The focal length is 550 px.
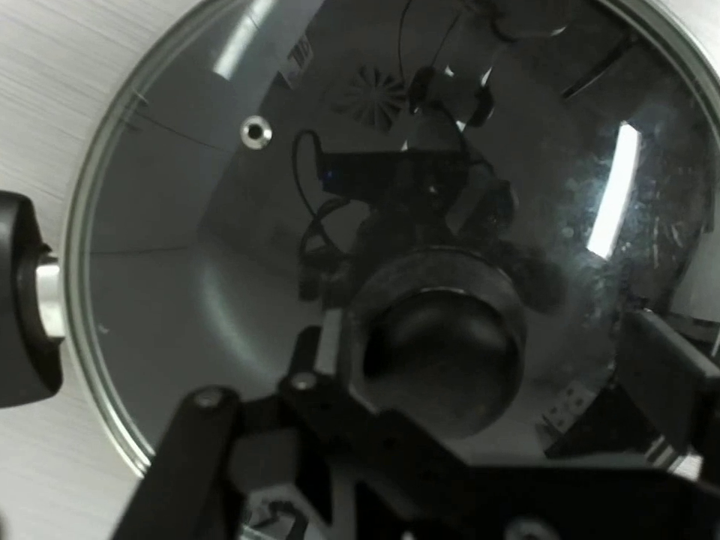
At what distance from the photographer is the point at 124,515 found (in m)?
0.084

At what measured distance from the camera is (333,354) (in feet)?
0.431

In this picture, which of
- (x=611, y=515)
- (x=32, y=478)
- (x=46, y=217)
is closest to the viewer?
(x=611, y=515)

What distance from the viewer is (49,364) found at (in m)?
0.210

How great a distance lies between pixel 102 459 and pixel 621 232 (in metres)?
0.337

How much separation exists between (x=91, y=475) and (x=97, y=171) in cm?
26.0

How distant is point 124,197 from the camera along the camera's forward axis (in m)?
0.186

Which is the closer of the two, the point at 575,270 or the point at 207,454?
the point at 207,454

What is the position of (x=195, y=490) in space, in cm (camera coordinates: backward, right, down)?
(-8.8, -2.6, 3.5)

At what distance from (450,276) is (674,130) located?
0.091 m

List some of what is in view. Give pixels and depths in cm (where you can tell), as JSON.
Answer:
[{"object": "glass lid", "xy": [394, 218]}, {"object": "black knob", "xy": [440, 359], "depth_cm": 14.5}, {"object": "small metal vent", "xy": [256, 133]}]

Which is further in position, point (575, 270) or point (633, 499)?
point (575, 270)

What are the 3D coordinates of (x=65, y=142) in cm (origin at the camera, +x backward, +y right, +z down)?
(-30.4, -15.8, -6.9)

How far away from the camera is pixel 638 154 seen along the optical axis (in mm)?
175

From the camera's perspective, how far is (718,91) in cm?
16.9

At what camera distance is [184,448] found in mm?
97

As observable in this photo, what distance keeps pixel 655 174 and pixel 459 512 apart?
0.144 m

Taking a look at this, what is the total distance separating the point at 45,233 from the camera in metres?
0.315
